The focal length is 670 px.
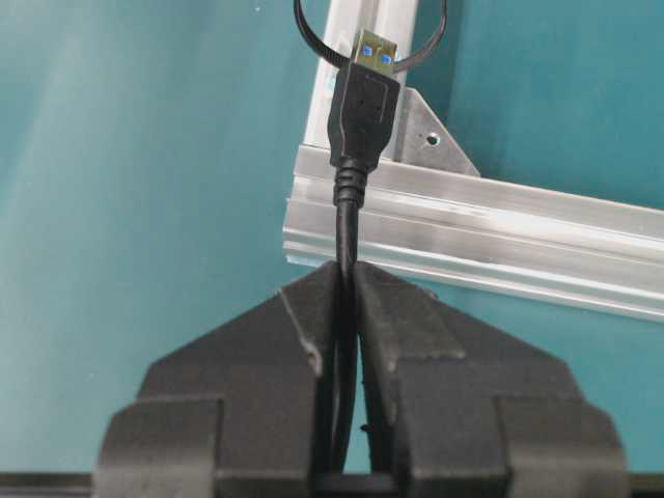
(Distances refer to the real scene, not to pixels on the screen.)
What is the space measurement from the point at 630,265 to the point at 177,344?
149mm

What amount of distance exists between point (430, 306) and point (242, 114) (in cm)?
15.3

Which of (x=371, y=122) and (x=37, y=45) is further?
(x=37, y=45)

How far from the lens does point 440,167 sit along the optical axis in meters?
0.222

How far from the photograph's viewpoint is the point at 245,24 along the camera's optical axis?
10.21 inches

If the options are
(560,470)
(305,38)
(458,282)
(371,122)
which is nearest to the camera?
(560,470)

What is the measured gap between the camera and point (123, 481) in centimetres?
7.8

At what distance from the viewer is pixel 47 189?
238 millimetres

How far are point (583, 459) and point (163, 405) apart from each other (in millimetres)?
50

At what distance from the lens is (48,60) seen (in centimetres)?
25.1

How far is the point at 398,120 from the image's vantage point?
8.87 inches

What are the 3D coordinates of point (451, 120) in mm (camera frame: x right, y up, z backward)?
(47, 52, -254)

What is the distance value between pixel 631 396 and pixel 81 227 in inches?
7.77

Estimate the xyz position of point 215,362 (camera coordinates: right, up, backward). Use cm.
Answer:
(-1.6, -1.5, -9.6)

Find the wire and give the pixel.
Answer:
(350, 223)

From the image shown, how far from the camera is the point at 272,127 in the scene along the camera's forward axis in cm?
24.9

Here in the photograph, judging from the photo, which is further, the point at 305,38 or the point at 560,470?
the point at 305,38

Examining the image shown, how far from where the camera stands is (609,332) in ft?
0.766
